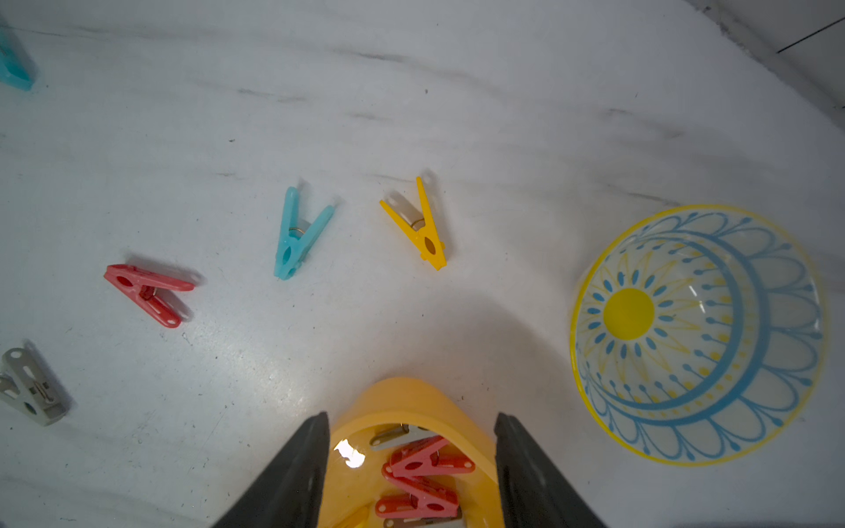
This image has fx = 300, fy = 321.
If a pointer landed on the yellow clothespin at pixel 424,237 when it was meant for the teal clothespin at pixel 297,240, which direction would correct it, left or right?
Left
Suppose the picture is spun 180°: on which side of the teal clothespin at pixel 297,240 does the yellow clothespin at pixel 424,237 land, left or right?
Left
